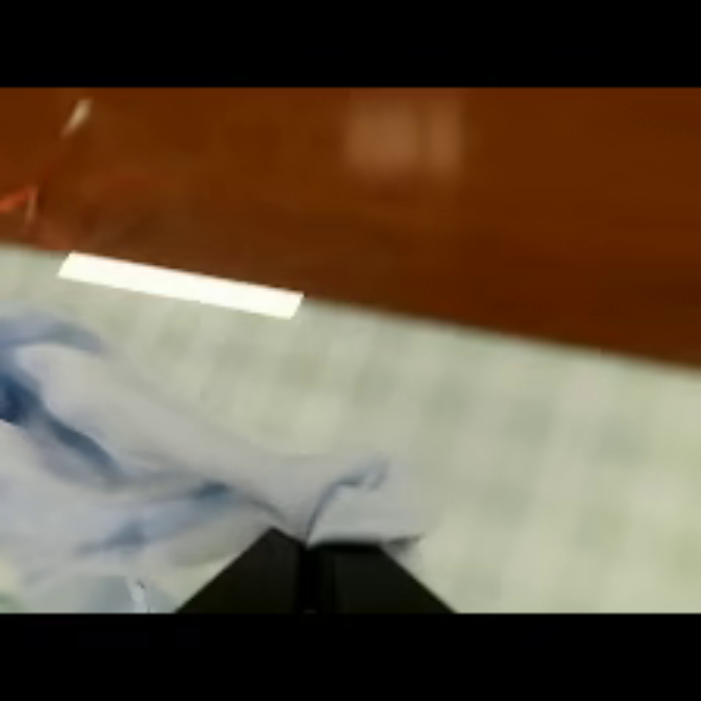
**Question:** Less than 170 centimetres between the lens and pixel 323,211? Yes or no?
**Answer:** yes

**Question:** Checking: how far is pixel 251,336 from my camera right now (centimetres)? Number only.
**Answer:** 73.6

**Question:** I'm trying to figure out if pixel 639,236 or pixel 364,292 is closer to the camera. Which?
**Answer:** pixel 639,236

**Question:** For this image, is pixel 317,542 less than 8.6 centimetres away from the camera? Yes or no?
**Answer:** no

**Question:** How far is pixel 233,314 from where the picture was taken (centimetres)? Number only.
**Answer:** 75.3

